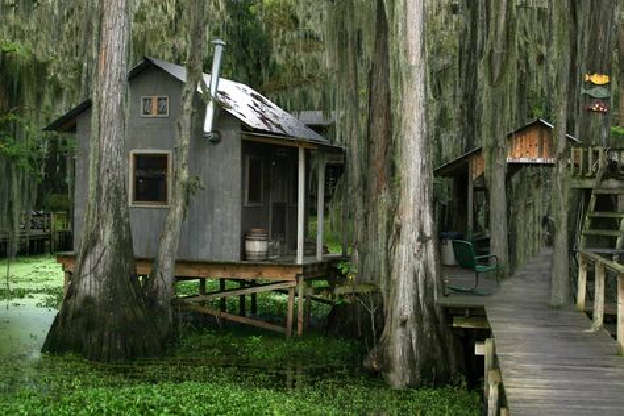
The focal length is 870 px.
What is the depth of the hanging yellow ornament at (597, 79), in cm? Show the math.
Opposite edges: (584, 77), (610, 80)
Physical span ≈ 40.6 cm
Apparent span = √((610 - 584)² + (80 - 77)²) = 26 px
Depth = focal length · physical span / apparent span = 870 · 40.6 / 26 = 1358.5 cm
